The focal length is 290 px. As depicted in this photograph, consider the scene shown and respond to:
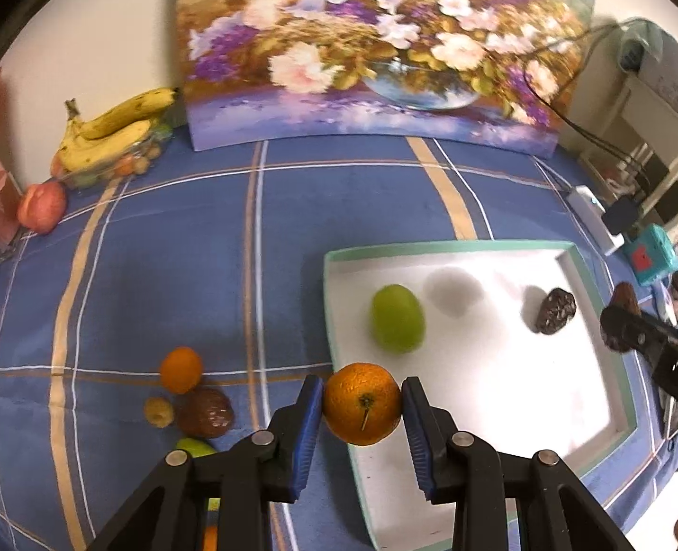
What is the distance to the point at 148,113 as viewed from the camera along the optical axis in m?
0.282

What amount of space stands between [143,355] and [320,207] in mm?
215

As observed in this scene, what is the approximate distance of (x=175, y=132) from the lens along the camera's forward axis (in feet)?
1.226

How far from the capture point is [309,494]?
0.158 m

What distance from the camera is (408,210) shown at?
0.288m

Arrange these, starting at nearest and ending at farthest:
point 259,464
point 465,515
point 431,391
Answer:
1. point 465,515
2. point 259,464
3. point 431,391

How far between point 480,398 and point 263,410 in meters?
0.168

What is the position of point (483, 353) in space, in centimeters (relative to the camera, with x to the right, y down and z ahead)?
(12.2, 6.4, 21.7)

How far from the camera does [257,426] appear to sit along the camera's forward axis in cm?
18.2

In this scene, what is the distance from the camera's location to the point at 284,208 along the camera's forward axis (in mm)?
283

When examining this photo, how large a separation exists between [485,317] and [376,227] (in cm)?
13.2

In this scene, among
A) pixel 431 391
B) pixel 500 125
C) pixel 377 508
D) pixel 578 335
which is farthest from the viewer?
pixel 500 125

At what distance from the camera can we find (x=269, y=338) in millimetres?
217

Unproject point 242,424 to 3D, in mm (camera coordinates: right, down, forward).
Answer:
(-71, 105, 182)

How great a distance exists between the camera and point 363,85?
1.030ft

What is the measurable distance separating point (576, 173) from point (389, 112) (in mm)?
408

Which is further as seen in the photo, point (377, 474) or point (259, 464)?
point (377, 474)

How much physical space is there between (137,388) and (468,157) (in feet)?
1.545

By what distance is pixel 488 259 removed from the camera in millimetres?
262

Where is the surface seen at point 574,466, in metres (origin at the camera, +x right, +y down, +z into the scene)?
(0.216, 0.170, 0.155)

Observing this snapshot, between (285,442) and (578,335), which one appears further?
(578,335)

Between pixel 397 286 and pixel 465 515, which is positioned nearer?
pixel 465 515

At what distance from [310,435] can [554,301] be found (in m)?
0.256
